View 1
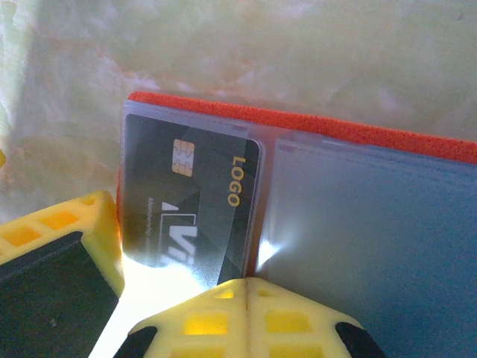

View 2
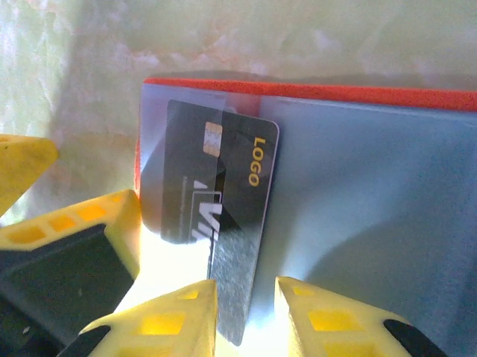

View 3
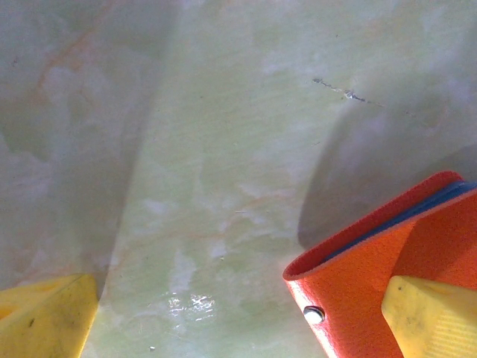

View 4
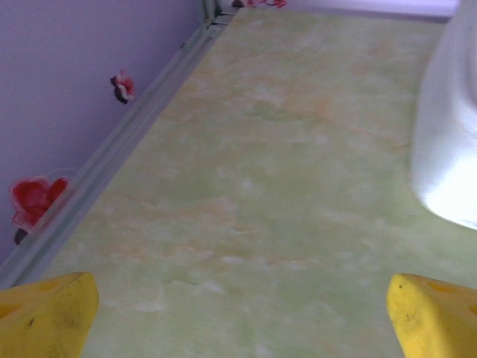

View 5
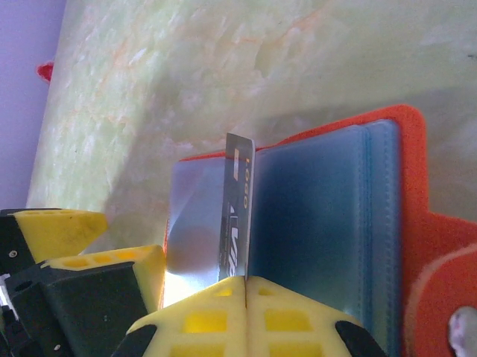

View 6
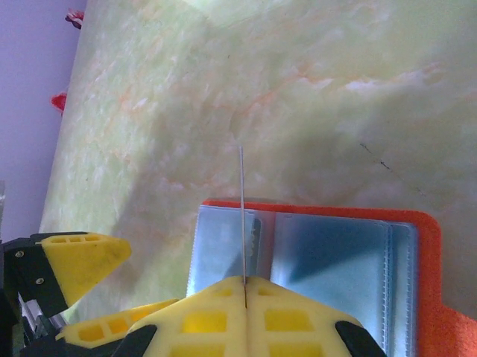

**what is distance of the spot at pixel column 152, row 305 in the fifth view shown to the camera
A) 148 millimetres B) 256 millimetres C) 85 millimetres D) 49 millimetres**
A)

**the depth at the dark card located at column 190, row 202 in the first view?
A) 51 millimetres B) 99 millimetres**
B)

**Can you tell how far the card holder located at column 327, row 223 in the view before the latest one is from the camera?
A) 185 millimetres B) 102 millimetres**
B)

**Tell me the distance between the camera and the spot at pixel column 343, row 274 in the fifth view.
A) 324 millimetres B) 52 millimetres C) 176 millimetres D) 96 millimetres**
D)

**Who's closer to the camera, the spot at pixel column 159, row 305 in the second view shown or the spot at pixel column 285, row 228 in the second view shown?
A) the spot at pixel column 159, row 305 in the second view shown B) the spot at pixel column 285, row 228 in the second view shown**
A)

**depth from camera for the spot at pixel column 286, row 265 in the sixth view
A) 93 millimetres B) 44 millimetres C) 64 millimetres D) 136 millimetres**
D)

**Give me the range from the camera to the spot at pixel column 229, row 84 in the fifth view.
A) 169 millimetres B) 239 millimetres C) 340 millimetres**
A)

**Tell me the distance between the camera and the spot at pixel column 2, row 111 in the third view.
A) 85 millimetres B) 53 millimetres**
A)

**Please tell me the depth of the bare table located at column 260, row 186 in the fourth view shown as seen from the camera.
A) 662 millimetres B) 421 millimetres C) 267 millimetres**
C)

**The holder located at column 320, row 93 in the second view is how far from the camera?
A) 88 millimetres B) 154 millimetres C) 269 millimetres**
A)

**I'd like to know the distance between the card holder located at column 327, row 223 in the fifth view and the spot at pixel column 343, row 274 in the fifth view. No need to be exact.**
18 millimetres

